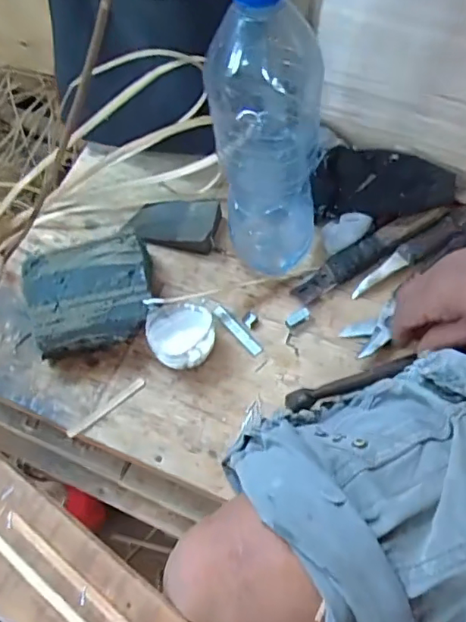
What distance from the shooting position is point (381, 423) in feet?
1.17

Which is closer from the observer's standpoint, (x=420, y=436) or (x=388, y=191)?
(x=420, y=436)

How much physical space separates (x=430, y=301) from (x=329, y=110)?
253mm

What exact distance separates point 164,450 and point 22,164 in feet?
2.86

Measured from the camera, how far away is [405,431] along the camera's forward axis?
0.34 m

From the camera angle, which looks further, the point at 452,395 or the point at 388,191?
the point at 388,191

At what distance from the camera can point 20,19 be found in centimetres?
102.6

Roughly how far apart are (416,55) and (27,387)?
0.46 metres

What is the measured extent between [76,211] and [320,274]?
0.26m

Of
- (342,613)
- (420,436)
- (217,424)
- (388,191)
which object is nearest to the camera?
(342,613)

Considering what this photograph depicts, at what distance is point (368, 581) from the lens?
0.30 m

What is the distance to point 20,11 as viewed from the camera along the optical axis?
3.316ft

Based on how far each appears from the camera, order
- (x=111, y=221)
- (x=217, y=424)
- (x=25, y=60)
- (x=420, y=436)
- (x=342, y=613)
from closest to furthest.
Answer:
(x=342, y=613) → (x=420, y=436) → (x=217, y=424) → (x=111, y=221) → (x=25, y=60)

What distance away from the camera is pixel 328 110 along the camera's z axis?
1.789 feet

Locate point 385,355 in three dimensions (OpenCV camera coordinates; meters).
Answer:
(0.135, 0.040, 0.475)

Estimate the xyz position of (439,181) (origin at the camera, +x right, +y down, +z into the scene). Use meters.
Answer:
(0.196, -0.122, 0.513)

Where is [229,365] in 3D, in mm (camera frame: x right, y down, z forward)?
(-3, 50, 494)

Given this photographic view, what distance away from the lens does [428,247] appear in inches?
20.19

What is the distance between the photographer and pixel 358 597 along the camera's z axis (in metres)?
0.29

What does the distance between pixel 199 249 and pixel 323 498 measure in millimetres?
301

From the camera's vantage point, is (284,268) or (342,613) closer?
(342,613)

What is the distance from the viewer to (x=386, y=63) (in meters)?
0.50

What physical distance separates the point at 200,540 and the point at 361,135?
1.347 feet
